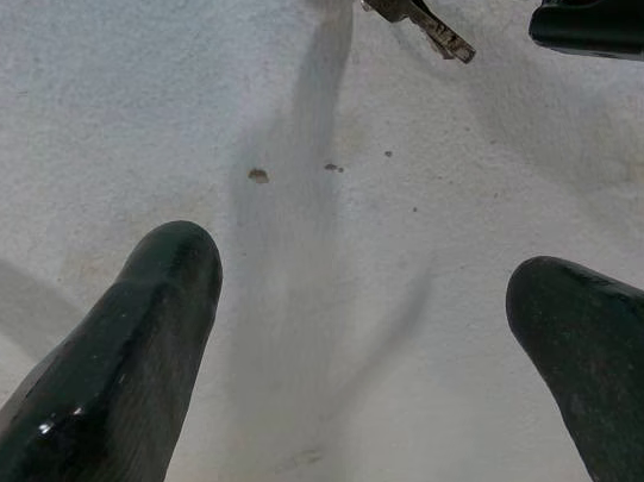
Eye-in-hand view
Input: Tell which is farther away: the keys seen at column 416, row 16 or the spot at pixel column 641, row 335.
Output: keys seen at column 416, row 16
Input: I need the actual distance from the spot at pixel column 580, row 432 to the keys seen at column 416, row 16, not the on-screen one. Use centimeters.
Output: 14.7
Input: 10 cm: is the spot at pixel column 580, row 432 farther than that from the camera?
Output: No
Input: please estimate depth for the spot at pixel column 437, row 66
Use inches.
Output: 8.4
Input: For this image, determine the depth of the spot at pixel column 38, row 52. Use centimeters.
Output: 18.2
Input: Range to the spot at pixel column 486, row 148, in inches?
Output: 9.3
